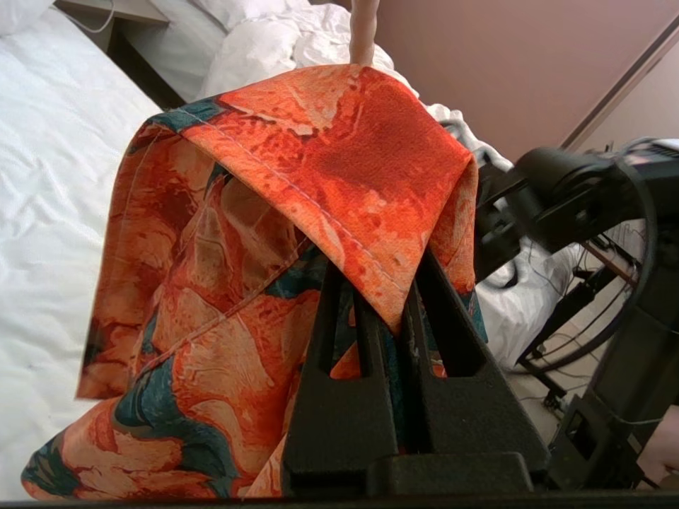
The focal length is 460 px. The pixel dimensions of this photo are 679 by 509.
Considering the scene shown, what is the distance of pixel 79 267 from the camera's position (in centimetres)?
59.2

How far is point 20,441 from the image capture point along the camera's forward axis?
0.41m

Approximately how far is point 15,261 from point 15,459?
0.826 feet

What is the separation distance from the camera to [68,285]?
565 mm

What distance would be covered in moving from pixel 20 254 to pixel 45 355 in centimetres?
15.6

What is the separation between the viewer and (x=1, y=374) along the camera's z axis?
0.45 metres

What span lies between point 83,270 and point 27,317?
0.10 metres

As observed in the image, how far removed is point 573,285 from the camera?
4.982 feet

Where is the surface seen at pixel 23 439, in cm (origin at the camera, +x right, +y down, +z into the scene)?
(-29.2, 17.1, 41.6)

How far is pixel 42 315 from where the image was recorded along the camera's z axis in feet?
1.70

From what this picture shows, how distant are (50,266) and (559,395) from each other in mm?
1925

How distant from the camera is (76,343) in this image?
510mm

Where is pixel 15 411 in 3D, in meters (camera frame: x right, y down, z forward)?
(-0.309, 0.150, 0.430)

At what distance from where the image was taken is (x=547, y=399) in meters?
1.89
